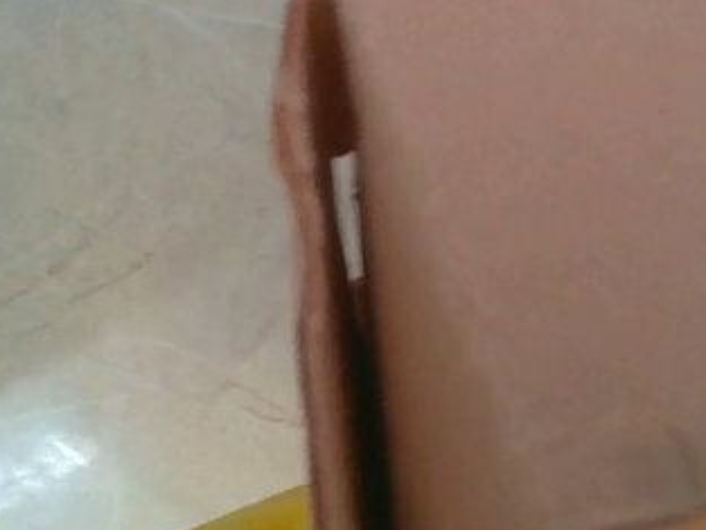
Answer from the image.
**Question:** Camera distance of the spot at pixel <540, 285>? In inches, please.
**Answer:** 2.5 inches

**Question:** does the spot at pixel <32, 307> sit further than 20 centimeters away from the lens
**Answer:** No

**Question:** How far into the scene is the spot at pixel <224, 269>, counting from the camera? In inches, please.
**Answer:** 4.7 inches

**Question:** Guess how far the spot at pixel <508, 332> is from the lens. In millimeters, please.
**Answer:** 62 millimeters

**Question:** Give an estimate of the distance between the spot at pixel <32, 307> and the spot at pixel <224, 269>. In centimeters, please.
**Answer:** 2.5 centimeters

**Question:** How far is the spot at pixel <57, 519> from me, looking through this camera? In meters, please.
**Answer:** 0.115 meters

